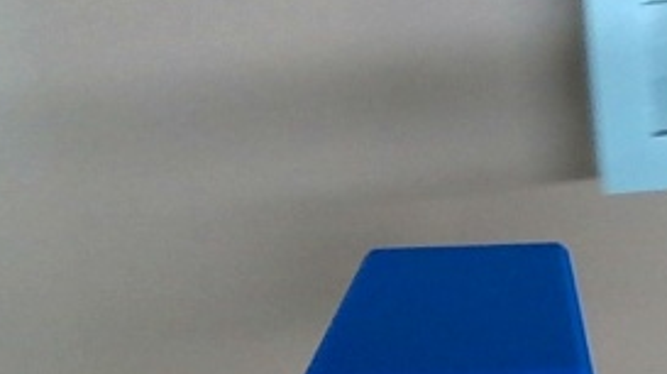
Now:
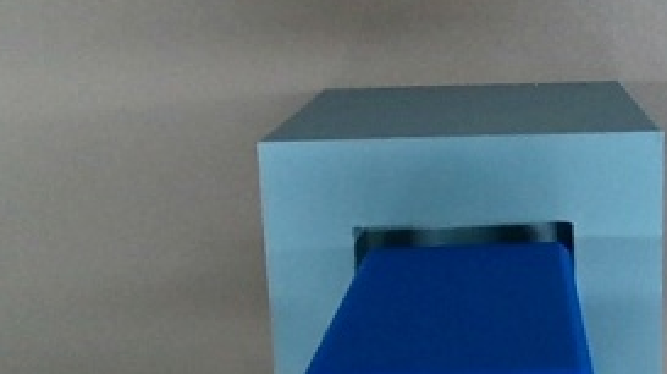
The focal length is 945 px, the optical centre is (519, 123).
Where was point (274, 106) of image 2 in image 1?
out of view
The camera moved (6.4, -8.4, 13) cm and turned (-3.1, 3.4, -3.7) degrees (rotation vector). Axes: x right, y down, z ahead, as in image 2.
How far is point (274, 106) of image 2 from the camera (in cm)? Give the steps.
In image 1: out of view, so can't triangulate
Depth by eye ≈ 28.8 cm
